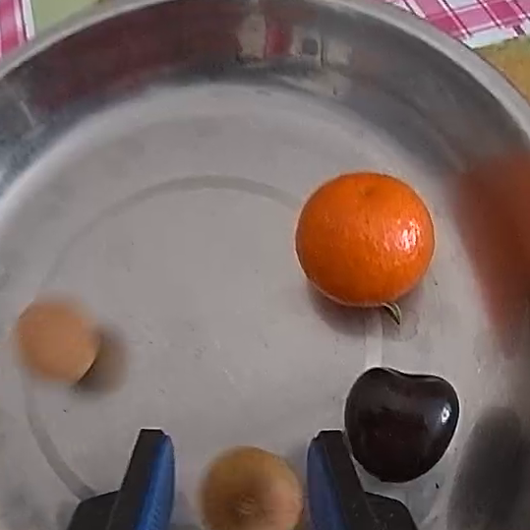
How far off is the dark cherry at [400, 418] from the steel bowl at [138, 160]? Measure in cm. 12.5
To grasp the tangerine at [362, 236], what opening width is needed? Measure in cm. 3.7
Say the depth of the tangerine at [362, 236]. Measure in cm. 14.8
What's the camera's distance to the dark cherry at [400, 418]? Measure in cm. 13.9
